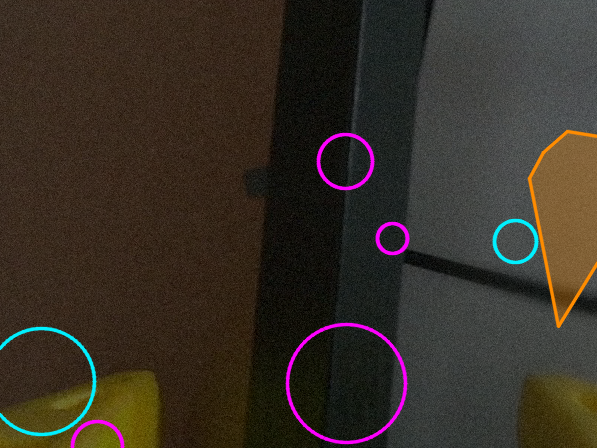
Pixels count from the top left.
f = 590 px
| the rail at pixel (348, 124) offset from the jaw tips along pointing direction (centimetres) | 0.6 |
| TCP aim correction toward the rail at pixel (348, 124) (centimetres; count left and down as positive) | (-0.1, -4.5) |
